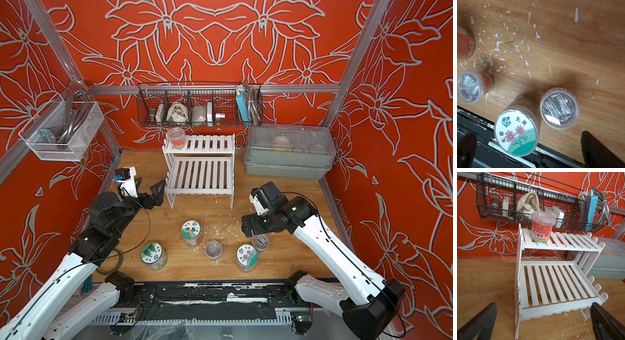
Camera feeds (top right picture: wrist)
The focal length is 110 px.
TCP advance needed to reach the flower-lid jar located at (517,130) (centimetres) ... 7.2
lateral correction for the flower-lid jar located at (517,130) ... left
